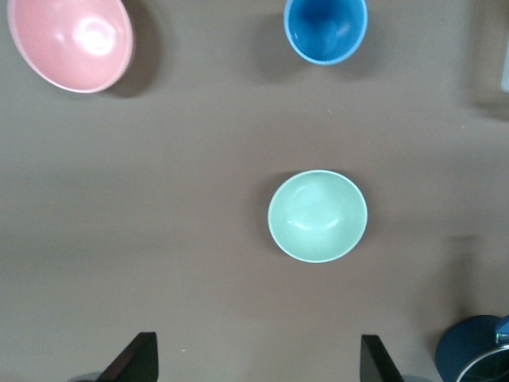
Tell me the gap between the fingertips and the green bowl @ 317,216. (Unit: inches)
Close to 14.4 in.
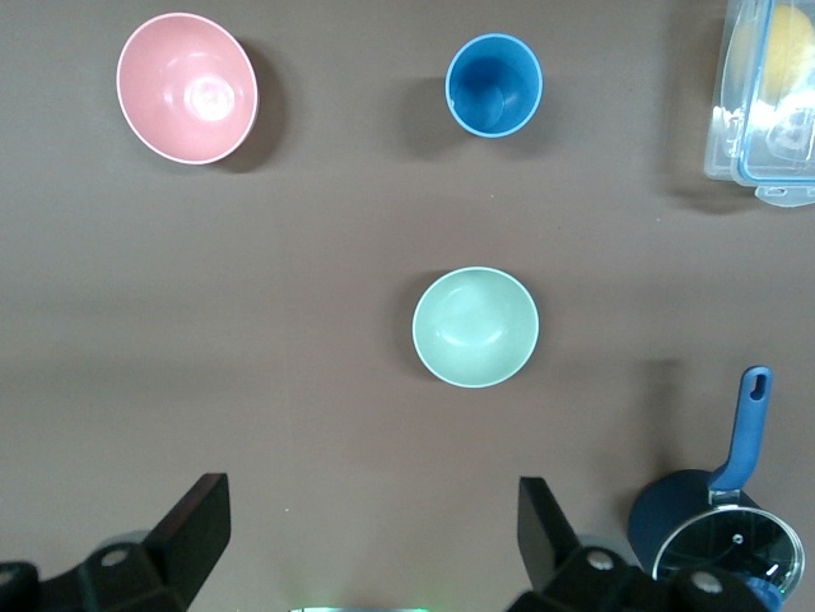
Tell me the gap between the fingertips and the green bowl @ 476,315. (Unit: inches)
Close to 16.6 in.
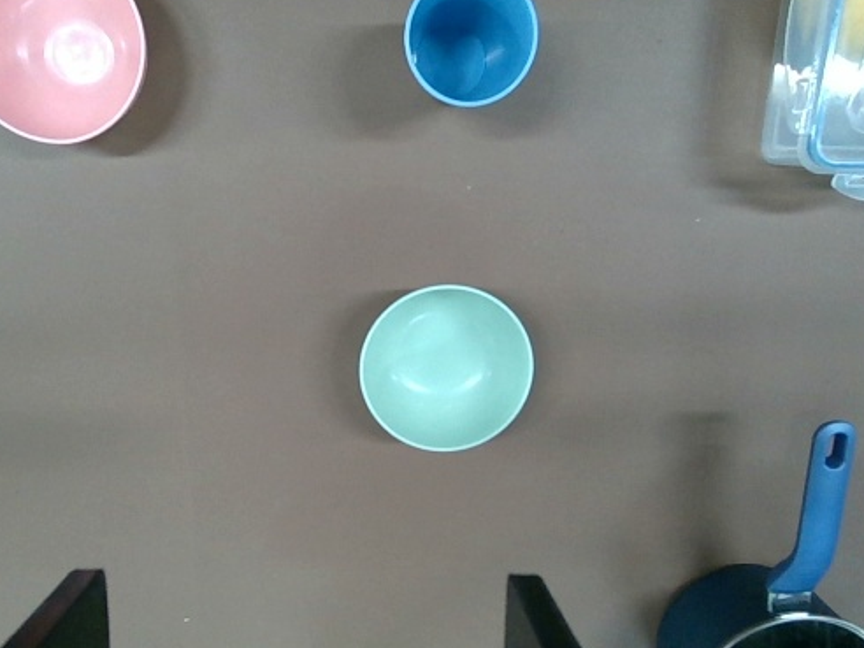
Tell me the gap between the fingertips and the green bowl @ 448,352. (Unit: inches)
Close to 16.6 in.
